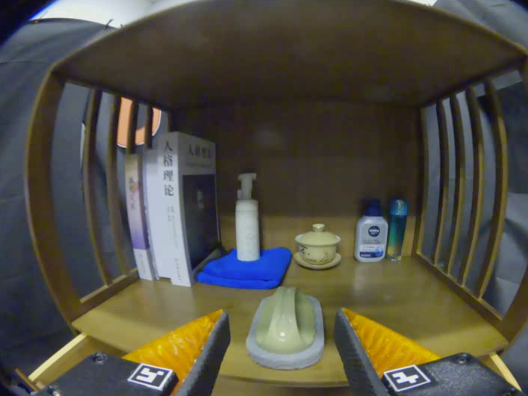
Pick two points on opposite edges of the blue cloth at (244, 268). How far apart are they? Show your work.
Actual span ≈ 14.3 cm
Opposite edges: (200, 271), (287, 267)
Apparent span = √((287 − 200)² + (271 − 267)²) = 87 px
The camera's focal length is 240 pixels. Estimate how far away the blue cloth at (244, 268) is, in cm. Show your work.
Depth = focal length × actual span / apparent span = 240 × 14.3 / 87 = 39.4 cm
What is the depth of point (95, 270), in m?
0.31
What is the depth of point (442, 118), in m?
0.30
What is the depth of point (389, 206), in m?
0.44
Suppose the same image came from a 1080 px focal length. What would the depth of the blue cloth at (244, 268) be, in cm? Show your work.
Depth = focal length × actual span / apparent span = 1080 × 14.3 / 87 = 177.5 cm
